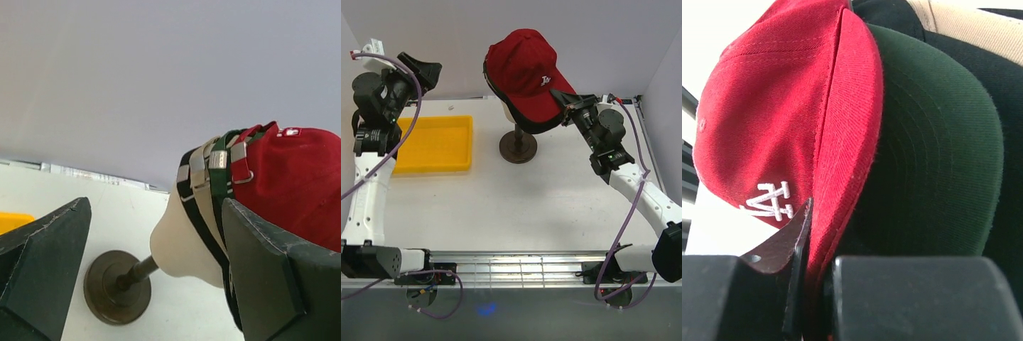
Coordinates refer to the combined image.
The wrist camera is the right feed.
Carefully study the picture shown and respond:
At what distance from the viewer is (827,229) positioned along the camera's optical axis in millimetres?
82

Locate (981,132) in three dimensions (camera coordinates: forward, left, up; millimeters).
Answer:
(118, -52, 15)

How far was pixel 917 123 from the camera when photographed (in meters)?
0.13

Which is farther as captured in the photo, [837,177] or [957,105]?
[957,105]

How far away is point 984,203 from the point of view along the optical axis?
0.375ft

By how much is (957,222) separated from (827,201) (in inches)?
2.31

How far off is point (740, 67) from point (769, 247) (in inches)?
4.02

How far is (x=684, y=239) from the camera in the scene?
2.62 m

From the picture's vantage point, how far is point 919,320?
31mm

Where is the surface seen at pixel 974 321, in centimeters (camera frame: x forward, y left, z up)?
(3.1, -1.3, -1.6)

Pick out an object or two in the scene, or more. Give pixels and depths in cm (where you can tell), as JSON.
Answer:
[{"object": "dark green cap", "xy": [935, 156], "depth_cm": 12.2}, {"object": "tan cap", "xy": [992, 32]}]

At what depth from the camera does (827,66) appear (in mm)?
140

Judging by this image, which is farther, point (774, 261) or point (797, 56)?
point (797, 56)

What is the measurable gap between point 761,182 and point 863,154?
0.09 meters

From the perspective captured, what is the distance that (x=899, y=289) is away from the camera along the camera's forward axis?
0.03m

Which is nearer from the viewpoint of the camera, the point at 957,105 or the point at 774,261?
the point at 774,261

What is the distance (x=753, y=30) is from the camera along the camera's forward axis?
14.5 centimetres

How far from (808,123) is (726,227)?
80.7 cm
